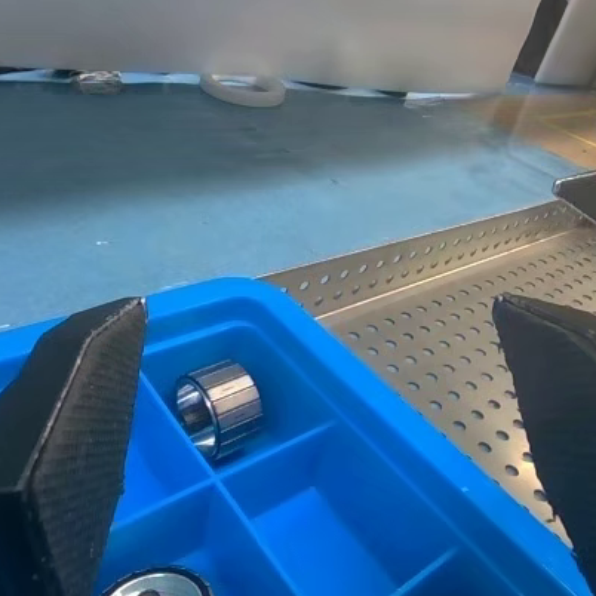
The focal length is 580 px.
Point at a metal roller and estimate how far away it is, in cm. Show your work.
Pixel: (218, 395)
Edges: (200, 369), (240, 449)
Apparent size = sqrt((240 - 200)**2 + (449 - 369)**2) = 89 px
Real size ~ 3.3 cm
Distance from the camera = focal length * real size / apparent size = 580 * 3.3 / 89 = 21.5 cm
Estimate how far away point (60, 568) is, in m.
0.06
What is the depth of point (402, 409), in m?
0.20
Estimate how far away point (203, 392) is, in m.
0.21
